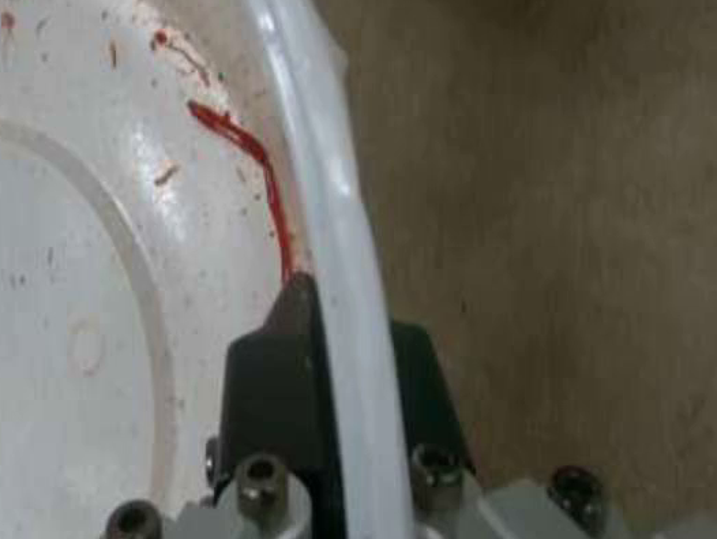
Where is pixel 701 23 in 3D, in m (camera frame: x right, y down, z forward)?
(0.332, -0.181, 0.701)

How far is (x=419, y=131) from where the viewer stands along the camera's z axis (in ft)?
2.466

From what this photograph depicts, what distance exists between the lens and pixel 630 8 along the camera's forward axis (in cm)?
71.0

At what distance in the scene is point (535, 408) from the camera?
0.749 meters

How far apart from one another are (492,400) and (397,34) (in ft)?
1.045

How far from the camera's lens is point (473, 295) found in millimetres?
752

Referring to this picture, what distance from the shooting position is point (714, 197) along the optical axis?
0.707 meters

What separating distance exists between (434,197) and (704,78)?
27.1 cm

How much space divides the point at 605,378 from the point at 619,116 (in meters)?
0.202

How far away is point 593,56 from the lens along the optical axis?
2.356 ft

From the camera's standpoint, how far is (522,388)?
2.459 ft

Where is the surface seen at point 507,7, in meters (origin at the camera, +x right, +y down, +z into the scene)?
(0.155, -0.207, 0.729)

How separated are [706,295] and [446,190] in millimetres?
264

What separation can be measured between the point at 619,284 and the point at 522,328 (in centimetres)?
10.0

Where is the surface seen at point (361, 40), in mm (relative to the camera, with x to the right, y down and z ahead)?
(2, -193, 756)

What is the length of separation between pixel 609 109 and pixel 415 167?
19.9cm

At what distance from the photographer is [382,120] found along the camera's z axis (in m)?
0.757

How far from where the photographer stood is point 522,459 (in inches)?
29.67
